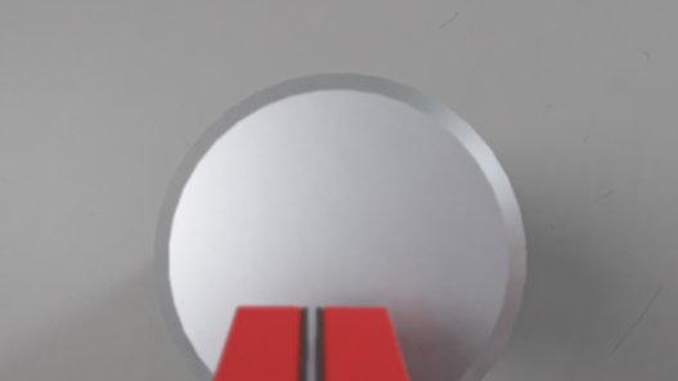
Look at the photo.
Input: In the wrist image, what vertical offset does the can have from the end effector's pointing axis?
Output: up: 0.006 m
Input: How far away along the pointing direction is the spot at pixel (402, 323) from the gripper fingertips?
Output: approximately 0.013 m
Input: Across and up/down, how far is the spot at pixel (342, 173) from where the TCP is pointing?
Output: right: 0.005 m, up: 0.014 m
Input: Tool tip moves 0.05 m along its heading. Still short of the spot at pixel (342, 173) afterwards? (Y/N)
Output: N
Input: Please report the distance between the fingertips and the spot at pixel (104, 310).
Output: approximately 0.162 m
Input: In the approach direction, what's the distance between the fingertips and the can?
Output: approximately 0.022 m
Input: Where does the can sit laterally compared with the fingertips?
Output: right: 0.006 m
